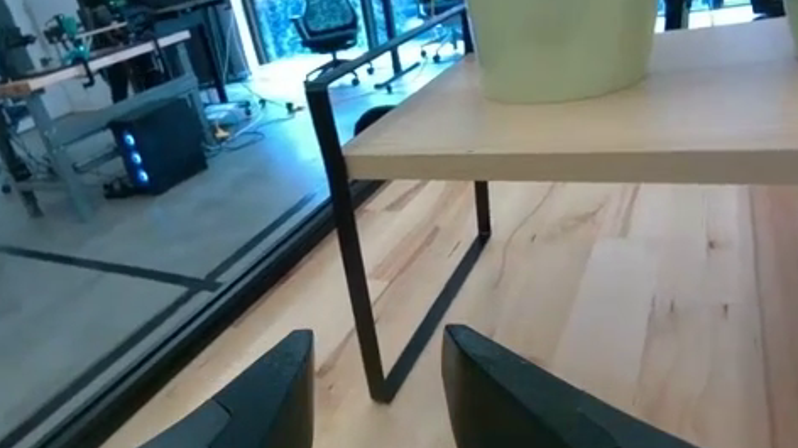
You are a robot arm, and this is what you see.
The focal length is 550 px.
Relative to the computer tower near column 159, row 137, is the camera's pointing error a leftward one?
no

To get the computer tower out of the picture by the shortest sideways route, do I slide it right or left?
left

